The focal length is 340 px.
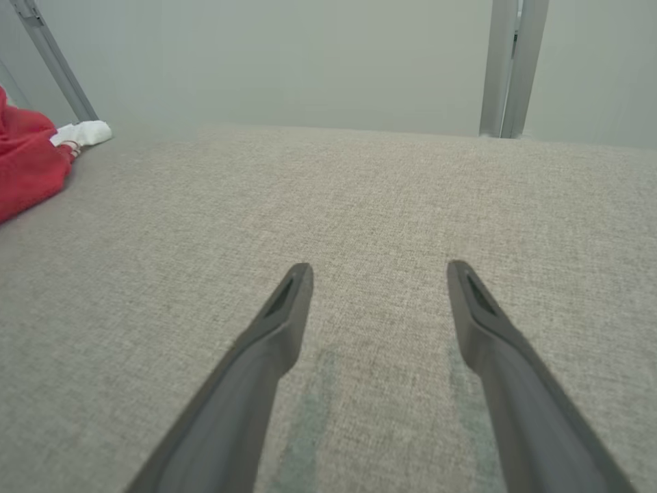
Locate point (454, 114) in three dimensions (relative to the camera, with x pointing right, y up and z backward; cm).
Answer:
(21.6, 22.6, -55.9)

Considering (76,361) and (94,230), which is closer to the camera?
(76,361)

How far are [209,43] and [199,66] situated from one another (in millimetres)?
59

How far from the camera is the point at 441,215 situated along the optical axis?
18.0cm

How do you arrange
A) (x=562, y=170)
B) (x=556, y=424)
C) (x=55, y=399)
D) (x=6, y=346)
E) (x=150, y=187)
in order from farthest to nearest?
(x=150, y=187) > (x=562, y=170) > (x=6, y=346) > (x=55, y=399) > (x=556, y=424)

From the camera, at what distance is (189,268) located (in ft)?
0.588

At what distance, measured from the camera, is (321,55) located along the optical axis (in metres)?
0.595

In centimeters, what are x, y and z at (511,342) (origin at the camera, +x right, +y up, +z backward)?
(4.1, -2.2, -7.2)

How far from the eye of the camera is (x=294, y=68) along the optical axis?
2.076 ft

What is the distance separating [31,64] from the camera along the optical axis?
2.730 ft

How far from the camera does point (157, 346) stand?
146 millimetres

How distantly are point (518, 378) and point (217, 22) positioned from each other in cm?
76.5

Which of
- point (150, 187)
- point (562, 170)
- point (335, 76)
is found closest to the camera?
point (562, 170)

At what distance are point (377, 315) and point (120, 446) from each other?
0.098 metres

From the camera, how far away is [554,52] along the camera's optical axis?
44.7 centimetres

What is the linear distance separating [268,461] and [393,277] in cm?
8.3

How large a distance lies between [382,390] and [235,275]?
0.297ft

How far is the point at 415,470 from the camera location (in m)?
0.094

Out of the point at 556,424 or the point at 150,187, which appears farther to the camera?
the point at 150,187

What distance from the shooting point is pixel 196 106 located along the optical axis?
2.587 feet

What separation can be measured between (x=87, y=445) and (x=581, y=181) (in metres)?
0.271

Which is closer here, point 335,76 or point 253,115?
point 335,76

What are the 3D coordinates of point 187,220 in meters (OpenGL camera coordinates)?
(-0.085, 0.016, -0.216)
